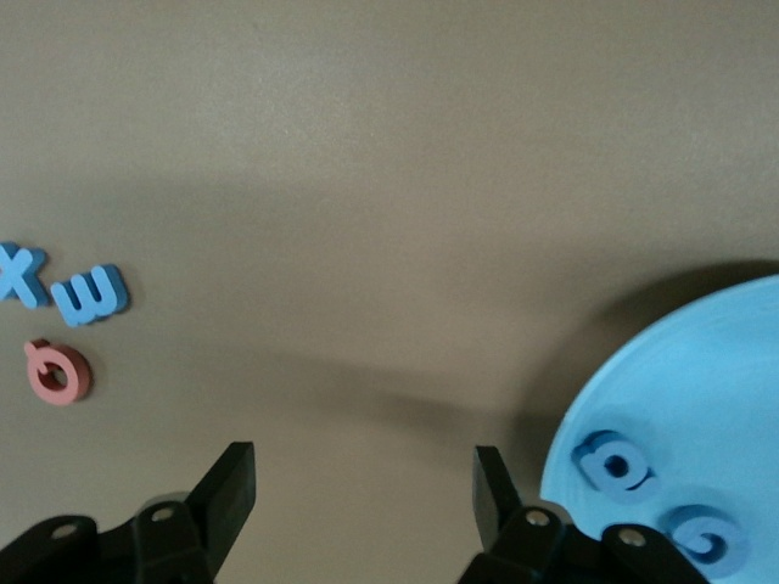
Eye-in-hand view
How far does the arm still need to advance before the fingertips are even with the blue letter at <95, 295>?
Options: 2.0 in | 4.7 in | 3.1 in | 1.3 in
3.1 in
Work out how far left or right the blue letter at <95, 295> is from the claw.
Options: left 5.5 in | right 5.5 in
left 5.5 in
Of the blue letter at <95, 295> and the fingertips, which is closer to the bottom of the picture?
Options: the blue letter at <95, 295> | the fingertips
the fingertips
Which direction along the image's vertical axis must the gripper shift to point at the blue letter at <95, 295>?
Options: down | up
up
